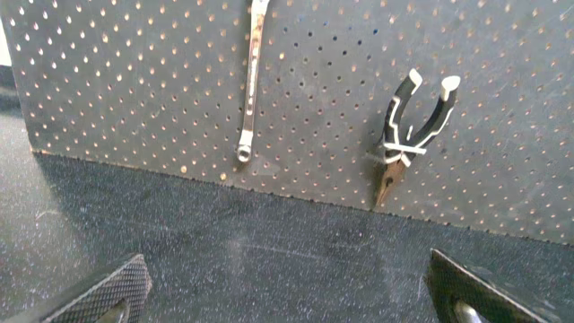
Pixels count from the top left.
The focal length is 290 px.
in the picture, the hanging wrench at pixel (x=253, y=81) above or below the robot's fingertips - above
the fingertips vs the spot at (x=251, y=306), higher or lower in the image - higher
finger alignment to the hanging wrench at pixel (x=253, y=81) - 5 cm left, 1 cm up
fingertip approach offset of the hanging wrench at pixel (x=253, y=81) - 25 cm
